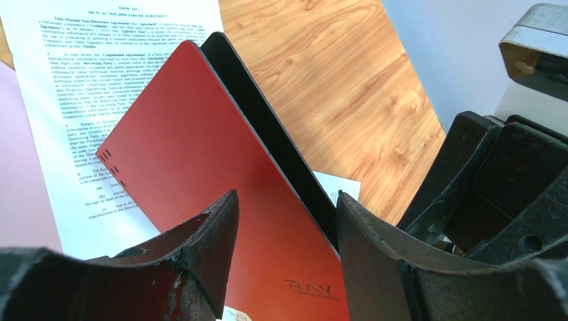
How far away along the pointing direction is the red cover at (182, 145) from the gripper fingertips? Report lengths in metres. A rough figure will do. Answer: 0.04
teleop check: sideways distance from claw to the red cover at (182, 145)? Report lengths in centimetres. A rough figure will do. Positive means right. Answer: -7
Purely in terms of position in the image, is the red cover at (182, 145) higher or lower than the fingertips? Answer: higher
